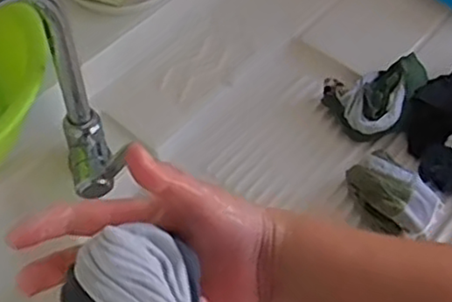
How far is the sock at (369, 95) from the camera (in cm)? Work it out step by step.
Endpoints: (322, 104), (427, 72)
True size ≈ 12.7 cm
Size in pixels = √((427 - 322)² + (104 - 72)²) = 110 px
Focal length ≈ 660 px
Depth = focal length · true size / size in pixels = 660 · 12.7 / 110 = 76.2 cm
